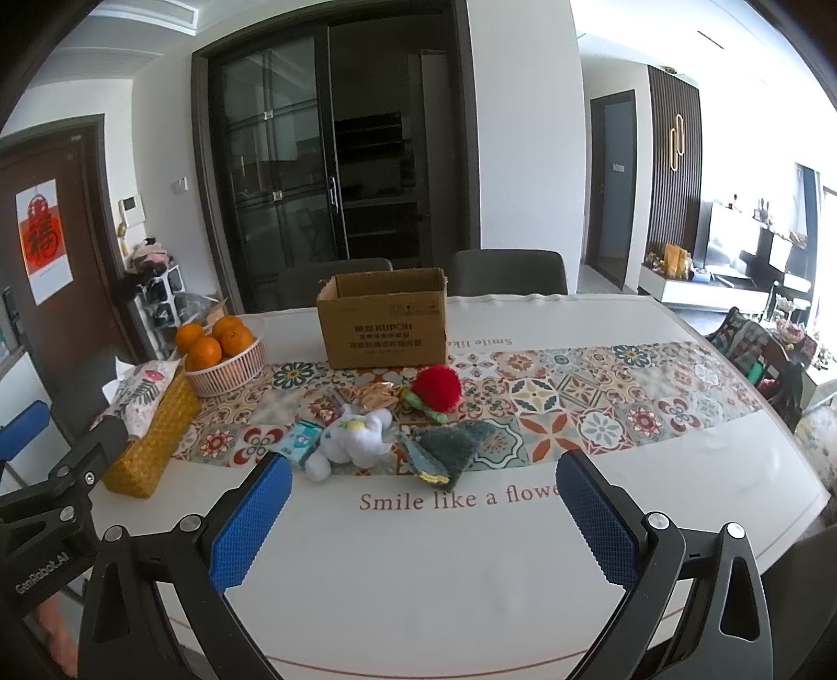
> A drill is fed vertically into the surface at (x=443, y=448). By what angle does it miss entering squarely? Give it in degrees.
28
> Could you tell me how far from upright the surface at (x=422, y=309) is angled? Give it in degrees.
1
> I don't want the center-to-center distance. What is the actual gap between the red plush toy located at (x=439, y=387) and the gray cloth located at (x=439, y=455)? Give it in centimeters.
5
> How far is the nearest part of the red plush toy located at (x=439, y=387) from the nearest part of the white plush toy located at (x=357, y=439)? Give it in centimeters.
5
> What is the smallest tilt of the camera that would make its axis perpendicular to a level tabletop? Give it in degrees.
60
